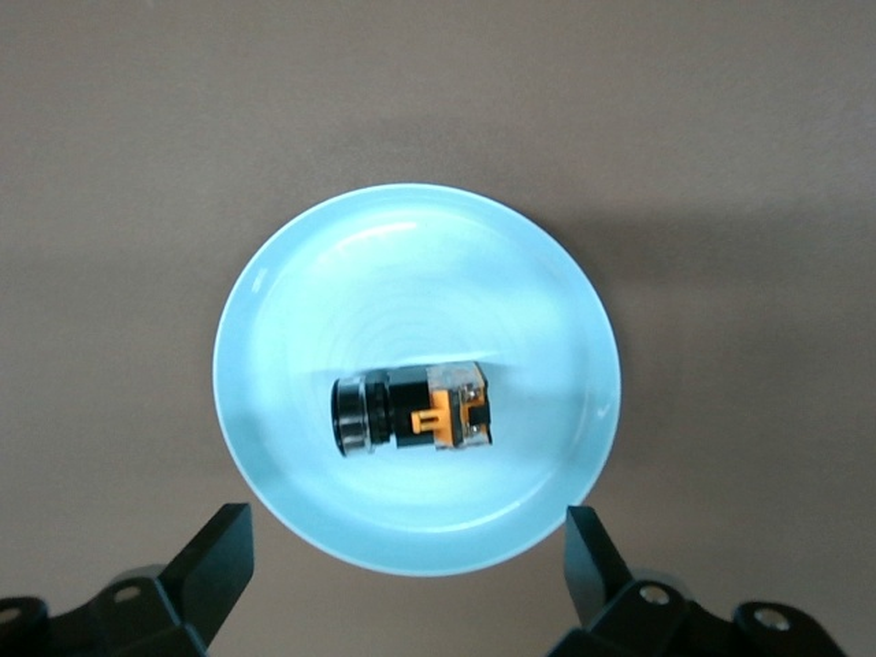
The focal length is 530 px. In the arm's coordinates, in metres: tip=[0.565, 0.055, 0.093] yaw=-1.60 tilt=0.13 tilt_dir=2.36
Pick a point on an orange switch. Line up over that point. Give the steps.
Orange switch: pixel (411, 411)
Going straight down, the gripper lands at: (430, 453)
Offset right in the image: about -0.007 m
Offset up in the image: about 0.020 m
Image right, in the arm's axes = (cos(yaw), sin(yaw)) = (cos(-1.60), sin(-1.60)) = (-0.029, -1.000)
Image up, in the arm's axes = (-sin(yaw), cos(yaw)) = (1.000, -0.029)
Move = offset right * image right + offset up * image up = -0.007 * (-0.029, -1.000) + 0.020 * (1.000, -0.029) = (0.020, 0.006) m
Target = tip + move = (0.565, 0.055) + (0.020, 0.006) = (0.585, 0.061) m
Distance to move = sqrt(0.020^2 + 0.006^2) = 0.021 m
Lined up before the move (within 0.02 m)? 0.021 >= 0.02, so no
